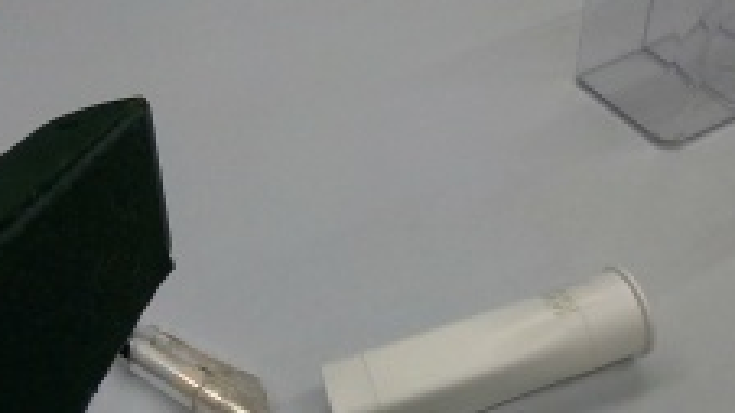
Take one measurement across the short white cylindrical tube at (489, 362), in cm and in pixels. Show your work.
Actual size: about 2.4 cm
Endpoints: (474, 317), (503, 404)
Size in pixels = sqrt((503 - 474)^2 + (404 - 317)^2) = 92 px
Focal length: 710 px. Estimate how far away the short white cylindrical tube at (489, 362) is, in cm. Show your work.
Distance from the camera = focal length * actual size / size in pixels = 710 * 2.4 / 92 = 18.5 cm
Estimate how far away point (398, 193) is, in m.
0.261
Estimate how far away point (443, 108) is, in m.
0.299
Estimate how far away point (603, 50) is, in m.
0.285
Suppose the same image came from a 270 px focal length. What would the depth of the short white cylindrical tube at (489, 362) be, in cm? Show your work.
Distance from the camera = focal length * actual size / size in pixels = 270 * 2.4 / 92 = 7.0 cm
